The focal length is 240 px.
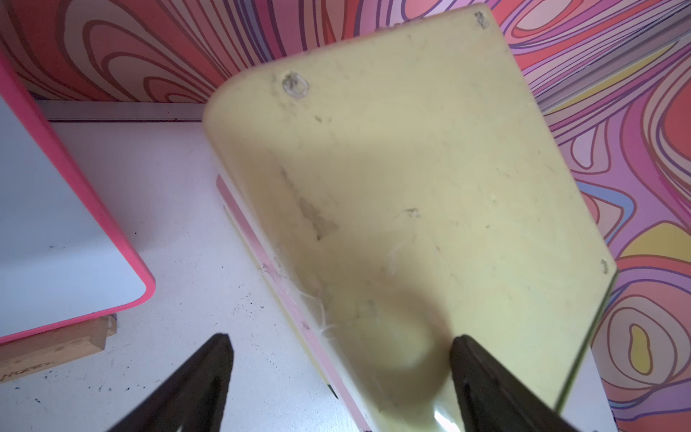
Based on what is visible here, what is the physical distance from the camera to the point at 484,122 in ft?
0.440

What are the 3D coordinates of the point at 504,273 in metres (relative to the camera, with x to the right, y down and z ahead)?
(0.078, 0.028, 0.119)

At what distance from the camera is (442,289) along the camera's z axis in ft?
0.326

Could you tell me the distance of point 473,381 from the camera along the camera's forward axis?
0.081 m

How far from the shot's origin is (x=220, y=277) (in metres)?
0.267

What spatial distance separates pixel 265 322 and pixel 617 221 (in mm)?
689

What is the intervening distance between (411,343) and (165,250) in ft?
0.883

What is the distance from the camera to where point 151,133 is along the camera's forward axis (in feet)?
0.887

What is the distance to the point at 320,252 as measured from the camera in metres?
0.082

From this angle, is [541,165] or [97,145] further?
[97,145]

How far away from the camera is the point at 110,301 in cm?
18.0

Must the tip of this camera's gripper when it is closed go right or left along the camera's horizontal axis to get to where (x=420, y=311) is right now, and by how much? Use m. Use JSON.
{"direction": "right", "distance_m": 0.029}

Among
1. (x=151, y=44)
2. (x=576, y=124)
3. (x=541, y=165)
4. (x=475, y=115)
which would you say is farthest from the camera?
(x=576, y=124)

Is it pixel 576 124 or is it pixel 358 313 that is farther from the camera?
pixel 576 124

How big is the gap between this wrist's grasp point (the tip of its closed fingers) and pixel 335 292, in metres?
0.029

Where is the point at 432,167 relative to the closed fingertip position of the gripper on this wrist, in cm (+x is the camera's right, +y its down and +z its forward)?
(3.9, -7.0, 1.5)

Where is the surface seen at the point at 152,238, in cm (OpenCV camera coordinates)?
(-20.1, 2.6, 25.1)

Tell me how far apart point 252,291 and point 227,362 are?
0.641ft

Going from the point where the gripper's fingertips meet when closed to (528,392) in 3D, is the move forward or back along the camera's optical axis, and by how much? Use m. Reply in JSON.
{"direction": "back", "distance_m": 0.028}

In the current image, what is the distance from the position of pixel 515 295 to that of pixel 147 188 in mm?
333

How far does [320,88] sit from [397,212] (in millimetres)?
55

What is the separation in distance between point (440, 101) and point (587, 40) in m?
0.513

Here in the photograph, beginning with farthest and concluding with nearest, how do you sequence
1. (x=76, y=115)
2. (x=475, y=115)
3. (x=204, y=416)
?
1. (x=76, y=115)
2. (x=475, y=115)
3. (x=204, y=416)

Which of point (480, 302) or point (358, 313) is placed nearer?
point (358, 313)

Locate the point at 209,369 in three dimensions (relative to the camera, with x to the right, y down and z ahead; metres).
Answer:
(-0.045, 0.049, 0.080)

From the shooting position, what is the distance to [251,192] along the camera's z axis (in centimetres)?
8.0

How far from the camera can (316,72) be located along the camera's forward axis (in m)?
0.093
